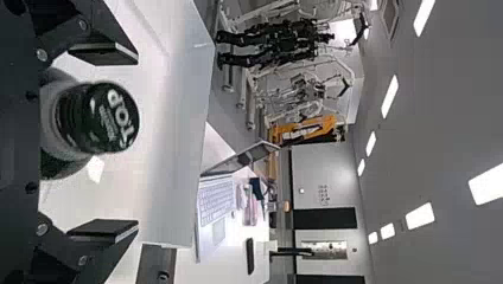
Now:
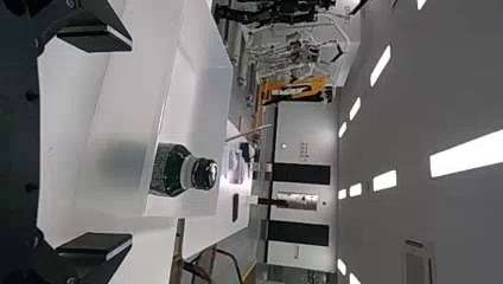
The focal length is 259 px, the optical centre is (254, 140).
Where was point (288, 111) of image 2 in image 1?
[302, 154]
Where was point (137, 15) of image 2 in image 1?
out of view
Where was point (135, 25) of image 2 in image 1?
out of view
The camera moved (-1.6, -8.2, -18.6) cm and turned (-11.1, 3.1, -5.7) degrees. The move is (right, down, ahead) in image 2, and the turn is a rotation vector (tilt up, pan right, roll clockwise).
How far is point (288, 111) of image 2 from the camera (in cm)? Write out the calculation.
In image 1: (302, 154)
Lens distortion: small
Corrected for the turn = (302, 154) rotated by (11.1, -3.1, 5.7) degrees = (289, 108)
Disparity in y = 108 - 111 = -3 px, too small to triangulate
Depth ≈ 782.5 cm
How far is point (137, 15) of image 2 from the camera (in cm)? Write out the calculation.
In image 1: out of view, so can't triangulate
Depth ≈ 31.0 cm
